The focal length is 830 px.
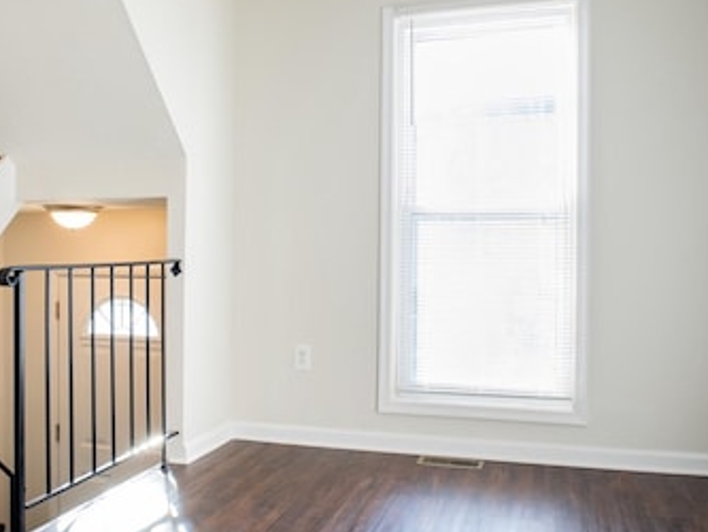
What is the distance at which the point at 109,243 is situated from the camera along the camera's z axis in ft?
16.0

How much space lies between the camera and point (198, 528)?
9.22 ft

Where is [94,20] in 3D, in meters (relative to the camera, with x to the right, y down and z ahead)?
(-1.03, -0.98, 3.19)

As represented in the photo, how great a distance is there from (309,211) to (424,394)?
1059 millimetres

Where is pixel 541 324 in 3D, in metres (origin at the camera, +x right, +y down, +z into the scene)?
(0.85, 0.27, 3.98)

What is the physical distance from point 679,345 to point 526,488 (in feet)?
3.12

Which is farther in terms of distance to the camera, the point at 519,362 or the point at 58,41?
the point at 519,362

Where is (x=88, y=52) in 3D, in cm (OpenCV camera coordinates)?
(-109, -88, 330)

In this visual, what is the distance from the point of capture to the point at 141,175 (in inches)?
148

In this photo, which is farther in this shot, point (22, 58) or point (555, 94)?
point (555, 94)

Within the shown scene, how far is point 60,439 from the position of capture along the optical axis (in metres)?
5.01

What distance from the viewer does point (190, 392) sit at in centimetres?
379

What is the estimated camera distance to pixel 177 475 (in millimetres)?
3478

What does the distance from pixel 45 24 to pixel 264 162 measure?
53.8 inches

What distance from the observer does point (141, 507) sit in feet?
9.82

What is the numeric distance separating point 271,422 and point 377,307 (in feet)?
2.65

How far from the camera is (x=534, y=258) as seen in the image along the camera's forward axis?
3.98 m

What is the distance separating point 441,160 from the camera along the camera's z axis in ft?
13.4

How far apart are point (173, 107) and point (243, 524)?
178 centimetres

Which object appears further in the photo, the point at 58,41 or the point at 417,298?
the point at 417,298

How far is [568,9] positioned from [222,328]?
7.28 feet
